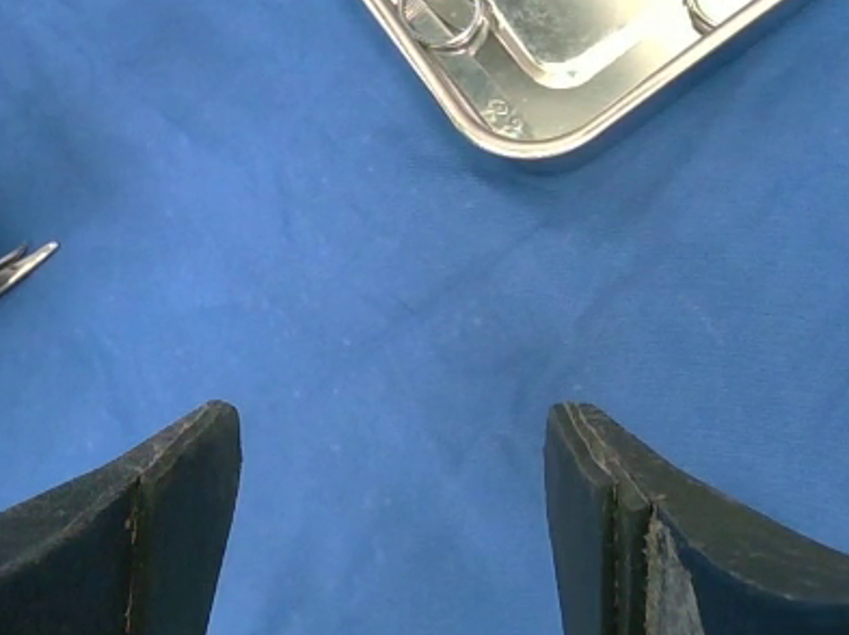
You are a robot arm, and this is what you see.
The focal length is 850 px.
Approach-axis distance from fingertips to the shiny steel tray at [590, 33], please.

17.5cm.

Determine the left-right offset of the blue cloth at [811, 275] from the fingertips.

Right by 12.5cm.

Would moving the gripper 11cm in its pointing direction leave it still before the blue cloth at [811, 275]? (yes/no)

No.

Where is the shiny steel tray at [590, 33] left-right relative to the gripper fingers, and how far?

Right by 6.4cm.

